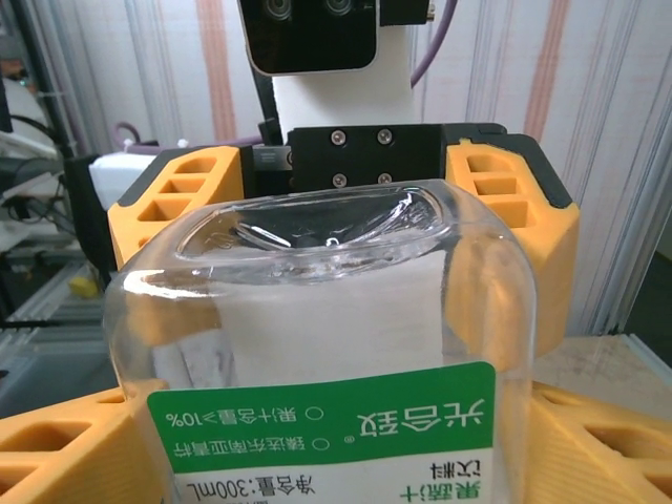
Estimate the distance from the camera to point (17, 86). Use inches. Use a full sentence.
=> Relative to the camera, point (17, 86) sits at a depth of 24.0 inches.
Say whether point (437, 320) is located less than 0.93 inches from the camera that shot this.
=> No.
Work out how far point (315, 205) is from the camera's viewpoint. Use inches. Use a full sentence.
=> The camera sees point (315, 205) at a depth of 3.3 inches.
Distance between point (315, 205) and point (103, 34) please
Use inches. Use a full sentence.
=> A straight line from point (315, 205) to point (103, 34) would be 28.1 inches long.
Less than 50 inches from the camera: is that where point (512, 59) is?
=> Yes.
How far from point (17, 86) is point (353, 24) in inches? Use a full sentence.
=> A straight line from point (353, 24) to point (17, 86) would be 27.5 inches long.
quick q: point (103, 34) farther from cam than point (522, 135)?
=> Yes.
